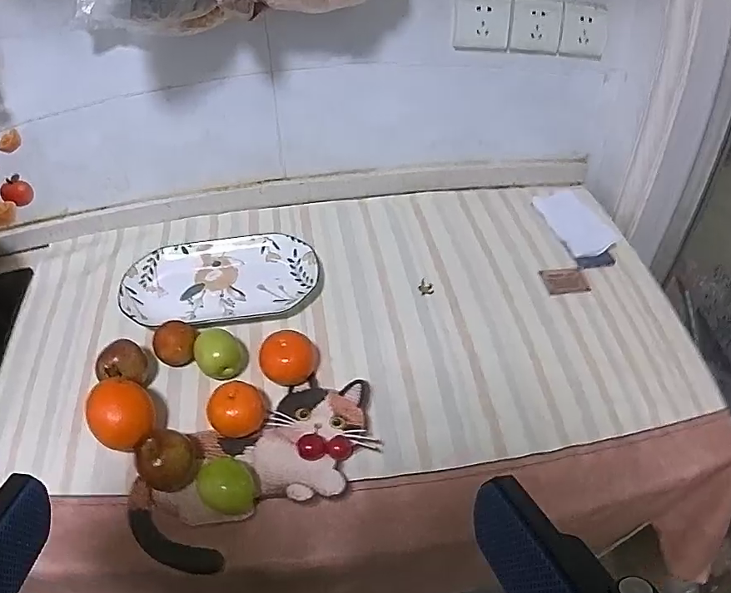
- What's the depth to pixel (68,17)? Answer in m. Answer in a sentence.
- Relative to the camera, pixel (68,17) sits at a depth of 0.529 metres.
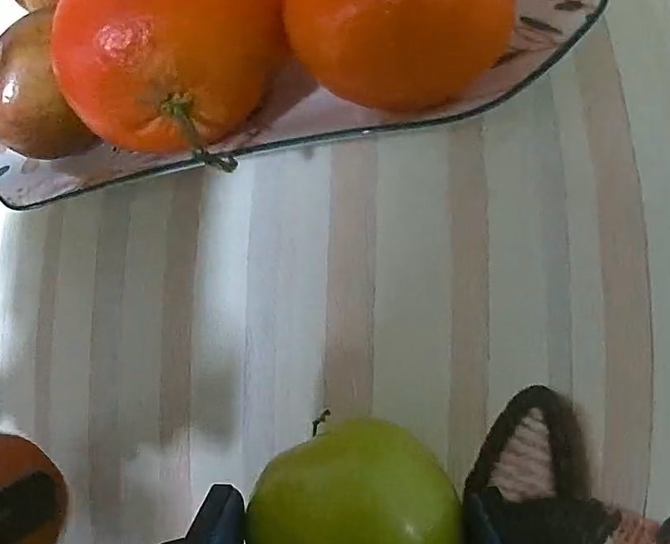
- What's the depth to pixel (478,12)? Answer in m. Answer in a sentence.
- Relative to the camera, pixel (478,12) sits at a depth of 0.104 metres.
